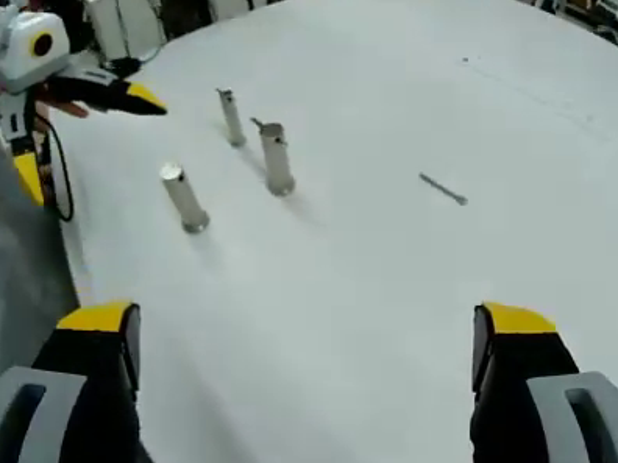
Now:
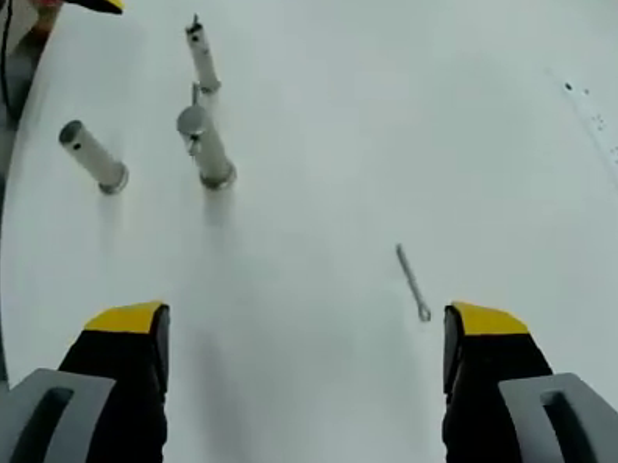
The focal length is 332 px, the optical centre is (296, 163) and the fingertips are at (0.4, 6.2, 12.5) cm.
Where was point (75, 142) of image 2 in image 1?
[178, 174]
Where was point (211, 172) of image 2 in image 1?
[285, 178]
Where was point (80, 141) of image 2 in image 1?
[181, 173]
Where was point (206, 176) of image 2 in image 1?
[281, 185]
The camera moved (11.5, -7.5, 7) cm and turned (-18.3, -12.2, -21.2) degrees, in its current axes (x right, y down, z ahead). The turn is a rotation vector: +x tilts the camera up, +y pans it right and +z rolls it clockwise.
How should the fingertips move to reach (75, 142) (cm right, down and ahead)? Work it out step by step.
Match in image 1: (178, 174)
Lens distortion: too large to triangulate
Estimated depth ≈ 17.0 cm
Right of the camera ≈ -13.4 cm
Down from the camera ≈ -1.3 cm
Offset = (right, down, depth) - fingertips = (-13.4, -1.3, 17.0) - (0.4, 6.2, 12.5) = (-13.8, -7.5, 4.5) cm
Between the fingers? no
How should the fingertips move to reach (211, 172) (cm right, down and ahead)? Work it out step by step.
Match in image 1: (285, 178)
Lens distortion: small
Corrected for the turn = (285, 178) rotated by (18.3, 12.2, 21.2) degrees = (372, 79)
Disparity in x = 372 - 211 = 161 px
Pixels from centre = 372 - 296 = 76 px
Depth = (focal length · move right - pixels from centre · move ahead) / disparity = (332 · 11.5 - 76 · 7) / 161 = (3818 - 532) / 161 = 3286 / 161 = 20.4 cm
Right of the camera = (x - centre x) · depth / focal length = (211 - 296) · 20.4 / 332 = -5.2 cm
Down from the camera = (y - centre y) · depth / focal length = (172 - 163) · 20.4 / 332 = 0.6 cm
Offset = (right, down, depth) - fingertips = (-5.2, 0.6, 20.4) - (0.4, 6.2, 12.5) = (-5.6, -5.6, 7.9) cm
Between the fingers? no
